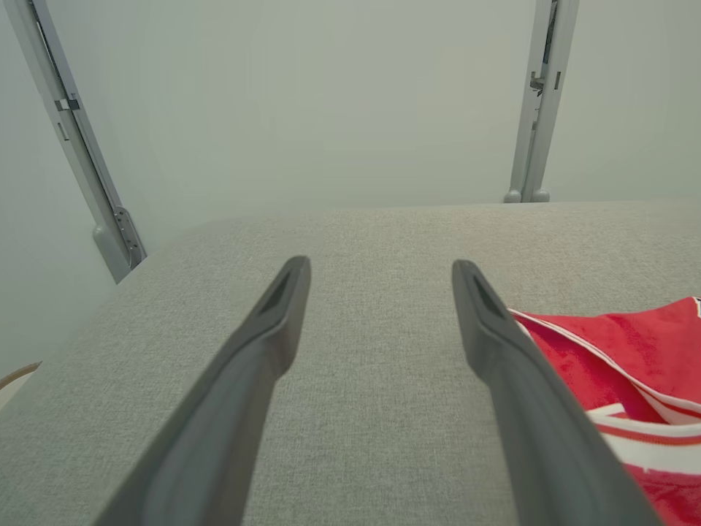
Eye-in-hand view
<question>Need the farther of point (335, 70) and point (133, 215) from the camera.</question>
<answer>Point (133, 215).</answer>
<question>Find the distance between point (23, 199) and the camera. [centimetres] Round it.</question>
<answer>62 centimeters.</answer>
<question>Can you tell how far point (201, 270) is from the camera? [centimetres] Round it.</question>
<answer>40 centimeters.</answer>
